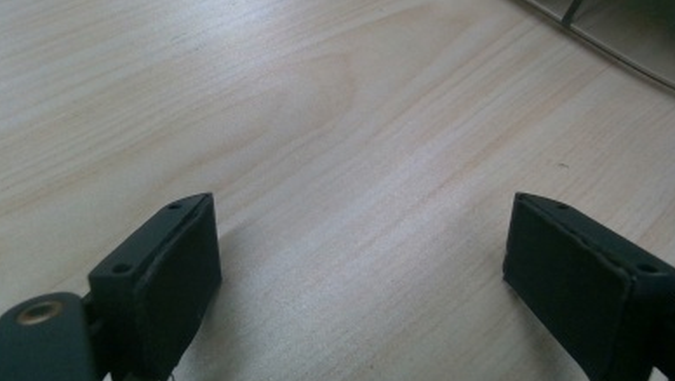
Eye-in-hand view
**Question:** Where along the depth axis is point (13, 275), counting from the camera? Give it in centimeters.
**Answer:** Looks like 10.2 centimetres.

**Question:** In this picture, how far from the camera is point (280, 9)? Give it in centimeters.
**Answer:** The depth is 16.0 centimetres.

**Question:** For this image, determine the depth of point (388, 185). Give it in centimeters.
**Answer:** Looks like 12.0 centimetres.

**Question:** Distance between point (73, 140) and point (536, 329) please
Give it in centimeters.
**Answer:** Looks like 15.4 centimetres.

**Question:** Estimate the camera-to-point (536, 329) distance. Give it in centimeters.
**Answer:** Somewhere near 10.0 centimetres.

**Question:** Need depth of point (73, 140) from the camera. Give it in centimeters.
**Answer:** It's roughly 12.5 centimetres from the lens.

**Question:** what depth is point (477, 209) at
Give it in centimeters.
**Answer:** Point (477, 209) sits about 11.7 centimetres away.

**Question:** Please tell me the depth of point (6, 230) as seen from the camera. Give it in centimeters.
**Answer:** Roughly 10.8 centimetres.

